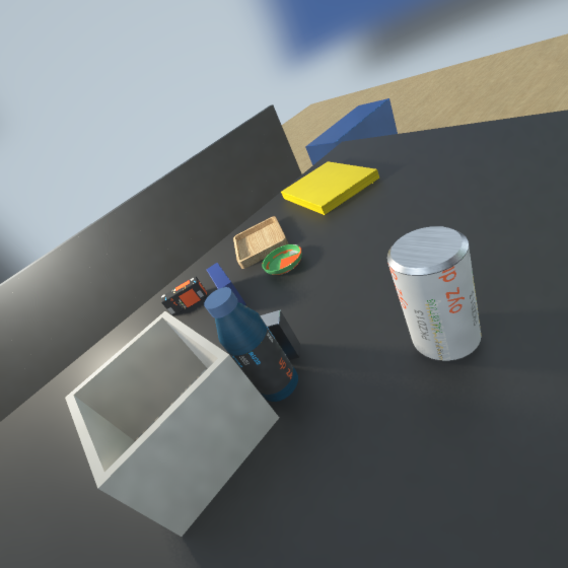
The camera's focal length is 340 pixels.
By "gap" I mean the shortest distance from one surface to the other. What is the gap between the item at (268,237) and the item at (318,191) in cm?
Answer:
6.8 cm
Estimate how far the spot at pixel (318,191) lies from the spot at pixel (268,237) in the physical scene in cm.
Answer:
15.5 cm
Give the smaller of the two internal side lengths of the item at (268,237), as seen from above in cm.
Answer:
9.6 cm
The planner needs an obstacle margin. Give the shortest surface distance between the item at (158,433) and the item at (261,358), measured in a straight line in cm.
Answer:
0.7 cm
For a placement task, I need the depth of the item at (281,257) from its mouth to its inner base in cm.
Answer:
1.3 cm
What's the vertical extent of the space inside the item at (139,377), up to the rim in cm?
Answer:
10.3 cm
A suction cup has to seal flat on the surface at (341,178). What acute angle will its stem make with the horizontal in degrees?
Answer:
90°
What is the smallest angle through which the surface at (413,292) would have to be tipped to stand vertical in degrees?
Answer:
0°
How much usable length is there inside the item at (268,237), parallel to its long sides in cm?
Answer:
12.0 cm
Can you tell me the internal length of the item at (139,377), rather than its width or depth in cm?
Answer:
13.8 cm
